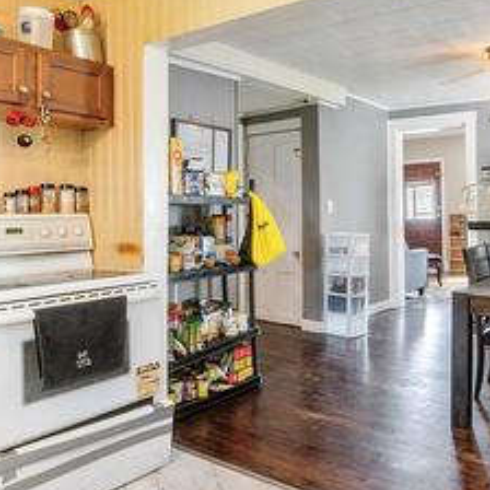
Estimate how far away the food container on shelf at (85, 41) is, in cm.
292.4
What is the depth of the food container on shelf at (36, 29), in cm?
271.4
